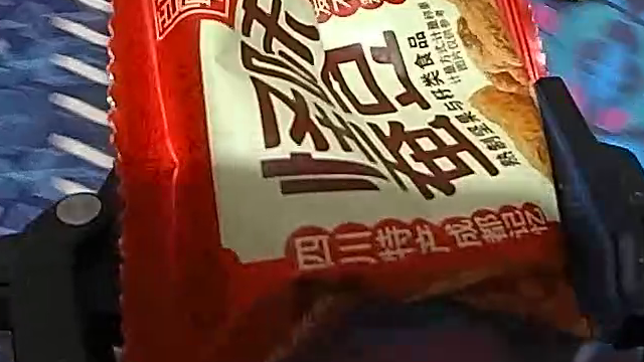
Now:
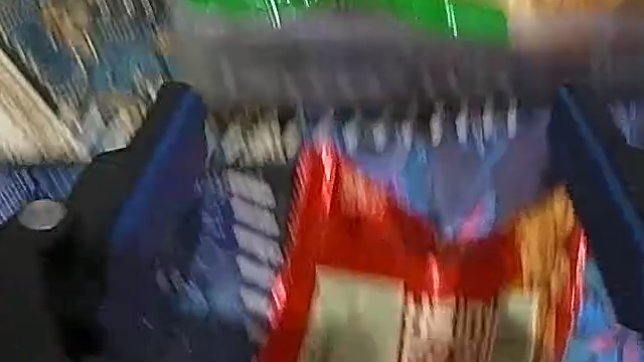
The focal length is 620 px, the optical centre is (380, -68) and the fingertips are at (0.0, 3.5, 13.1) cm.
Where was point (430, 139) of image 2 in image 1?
out of view
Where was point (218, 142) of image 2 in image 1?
out of view
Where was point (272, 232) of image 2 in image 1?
out of view
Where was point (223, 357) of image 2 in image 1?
[28, 133]
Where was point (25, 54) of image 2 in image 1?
out of view
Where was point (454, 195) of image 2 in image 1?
out of view
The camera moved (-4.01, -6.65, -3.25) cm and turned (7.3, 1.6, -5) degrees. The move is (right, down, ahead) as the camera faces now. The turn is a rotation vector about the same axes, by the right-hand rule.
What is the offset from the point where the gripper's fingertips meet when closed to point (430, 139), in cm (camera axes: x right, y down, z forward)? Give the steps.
Match in image 1: out of view, so can't triangulate
Depth ≈ 20.5 cm
Right of the camera ≈ 1.7 cm
Down from the camera ≈ 7.1 cm
From the fingertips = (right, down, depth) - fingertips = (1.7, 7.1, 20.5) - (0.0, 3.5, 13.1) = (1.7, 3.6, 7.4) cm
Between the fingers? no
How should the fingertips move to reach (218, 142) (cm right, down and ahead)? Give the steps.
Match in image 1: out of view, so can't triangulate
Depth ≈ 19.0 cm
Right of the camera ≈ -5.3 cm
Down from the camera ≈ 6.9 cm
From the fingertips = (right, down, depth) - fingertips = (-5.3, 6.9, 19.0) - (0.0, 3.5, 13.1) = (-5.3, 3.4, 5.9) cm
Between the fingers? no
